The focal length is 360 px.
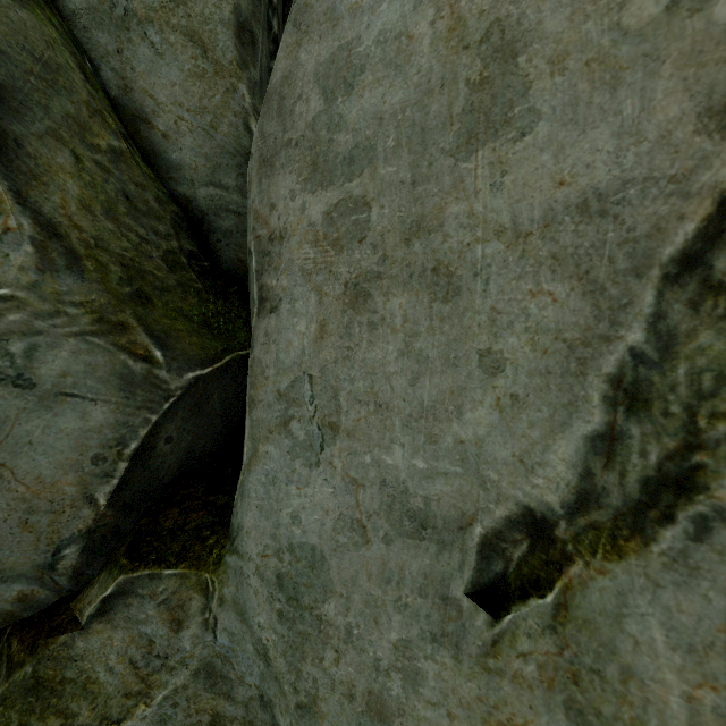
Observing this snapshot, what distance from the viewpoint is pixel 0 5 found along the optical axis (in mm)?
1524

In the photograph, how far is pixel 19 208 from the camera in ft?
4.49

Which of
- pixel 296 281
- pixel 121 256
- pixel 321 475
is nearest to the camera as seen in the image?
pixel 321 475

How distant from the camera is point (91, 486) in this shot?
4.75 ft

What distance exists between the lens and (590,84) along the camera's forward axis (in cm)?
83

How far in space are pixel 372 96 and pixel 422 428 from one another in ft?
3.25

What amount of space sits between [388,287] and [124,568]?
1353 millimetres

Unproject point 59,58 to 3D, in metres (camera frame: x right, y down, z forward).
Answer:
(-1.44, -1.44, 1.72)

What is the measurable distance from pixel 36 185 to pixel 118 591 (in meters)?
1.59

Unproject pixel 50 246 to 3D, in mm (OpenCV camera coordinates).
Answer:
(-1228, -457, 1426)

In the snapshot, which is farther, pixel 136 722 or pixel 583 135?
pixel 136 722

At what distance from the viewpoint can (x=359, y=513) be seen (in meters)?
1.07

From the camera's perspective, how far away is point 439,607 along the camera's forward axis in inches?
37.0

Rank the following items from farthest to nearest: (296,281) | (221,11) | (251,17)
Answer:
(251,17) > (221,11) > (296,281)

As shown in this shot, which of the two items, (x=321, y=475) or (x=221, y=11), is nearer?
(x=321, y=475)

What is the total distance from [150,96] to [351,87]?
1719 mm

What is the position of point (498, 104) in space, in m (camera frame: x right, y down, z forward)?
(0.34, -0.65, 0.92)

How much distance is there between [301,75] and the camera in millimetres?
1244

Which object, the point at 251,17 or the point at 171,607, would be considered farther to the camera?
the point at 251,17

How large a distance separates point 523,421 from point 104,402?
155cm

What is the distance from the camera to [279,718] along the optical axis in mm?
1137

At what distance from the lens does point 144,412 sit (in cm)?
152

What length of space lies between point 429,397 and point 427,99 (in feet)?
2.70
